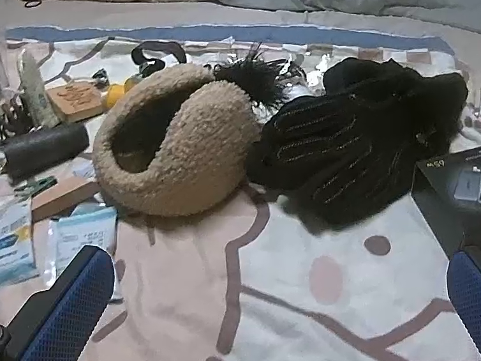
Q: If the black box at x=476, y=199 slid sideways at a constant speed, which way, left or right, would get it out of the photo sooner?
A: right
Q: Which side of the black box at x=476, y=199 would you tap to send it toward the middle of the picture, left or right?
A: right
